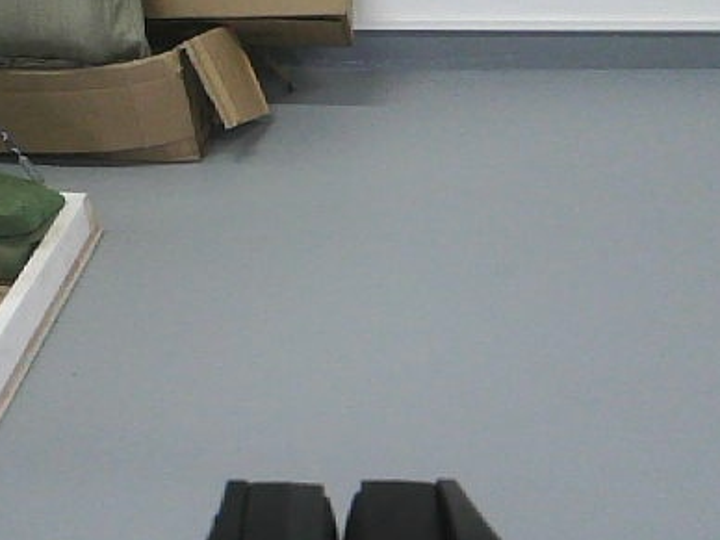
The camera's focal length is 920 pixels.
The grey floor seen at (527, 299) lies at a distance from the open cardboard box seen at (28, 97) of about 117 centimeters.
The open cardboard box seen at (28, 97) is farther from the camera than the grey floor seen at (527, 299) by 33 centimeters.
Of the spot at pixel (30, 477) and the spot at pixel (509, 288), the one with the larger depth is the spot at pixel (509, 288).
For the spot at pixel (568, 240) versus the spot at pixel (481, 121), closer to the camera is the spot at pixel (568, 240).
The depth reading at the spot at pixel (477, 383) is 150 centimeters.
